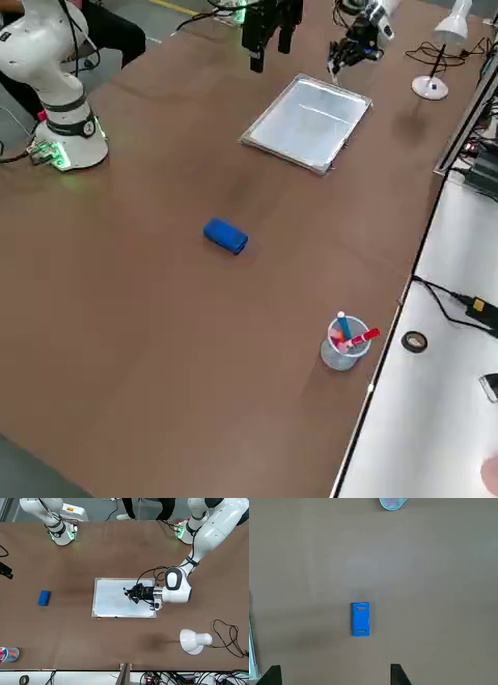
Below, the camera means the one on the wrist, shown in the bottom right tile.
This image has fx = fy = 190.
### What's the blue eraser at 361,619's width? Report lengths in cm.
5.9 cm

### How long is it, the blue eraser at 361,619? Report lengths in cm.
11.0 cm

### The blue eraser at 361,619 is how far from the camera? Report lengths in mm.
590 mm

